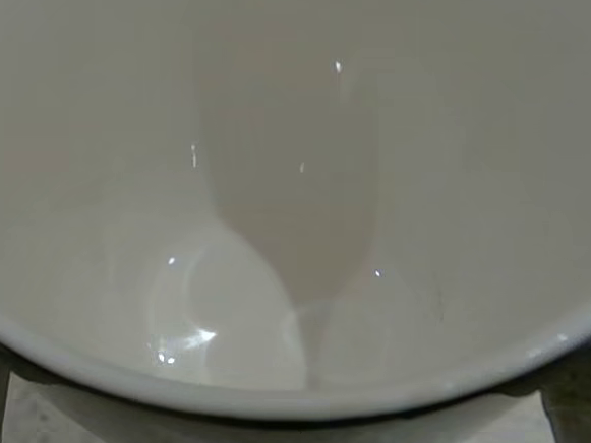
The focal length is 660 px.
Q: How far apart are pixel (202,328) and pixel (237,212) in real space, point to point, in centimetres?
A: Estimated: 3.3 cm.
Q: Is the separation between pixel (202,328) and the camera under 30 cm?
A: Yes.
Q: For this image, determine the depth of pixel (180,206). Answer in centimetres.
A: The camera is 17.9 cm from pixel (180,206).
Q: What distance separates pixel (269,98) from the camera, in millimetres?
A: Close to 166 mm.
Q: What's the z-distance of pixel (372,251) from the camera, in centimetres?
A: Around 17.5 cm.
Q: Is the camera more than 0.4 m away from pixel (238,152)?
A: No.
